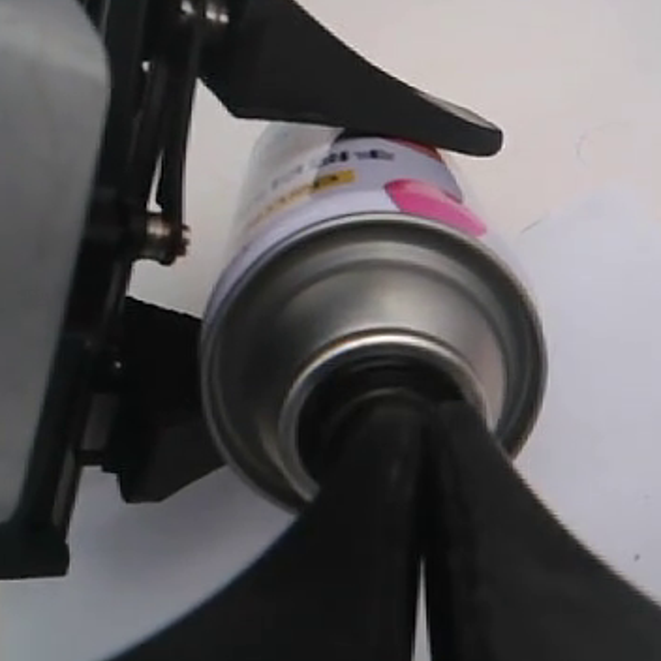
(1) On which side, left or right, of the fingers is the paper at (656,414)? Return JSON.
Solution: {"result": "right"}
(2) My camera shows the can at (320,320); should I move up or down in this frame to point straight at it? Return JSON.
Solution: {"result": "up"}
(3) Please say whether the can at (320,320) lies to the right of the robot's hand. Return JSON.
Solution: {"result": false}
